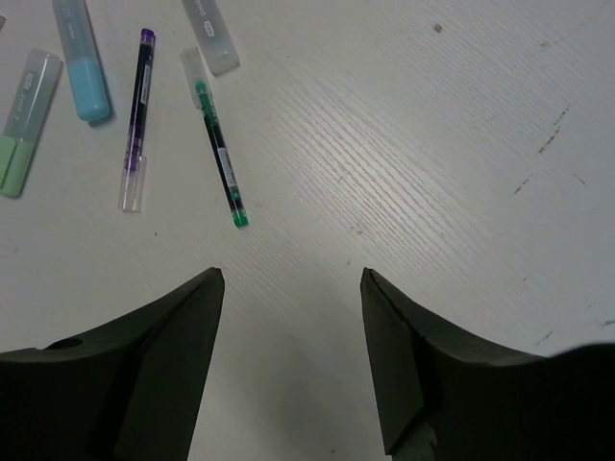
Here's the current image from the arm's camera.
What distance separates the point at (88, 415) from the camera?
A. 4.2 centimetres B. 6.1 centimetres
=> B. 6.1 centimetres
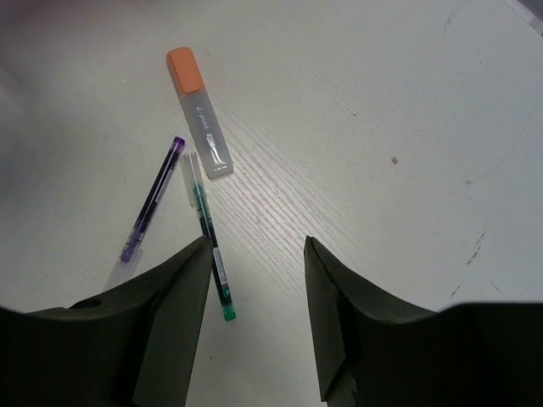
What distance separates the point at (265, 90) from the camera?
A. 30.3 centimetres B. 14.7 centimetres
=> A. 30.3 centimetres
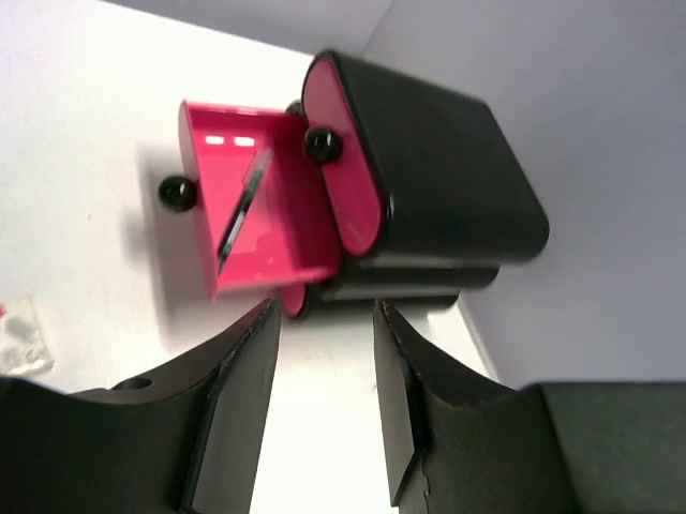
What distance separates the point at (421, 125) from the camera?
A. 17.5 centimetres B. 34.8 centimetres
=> B. 34.8 centimetres
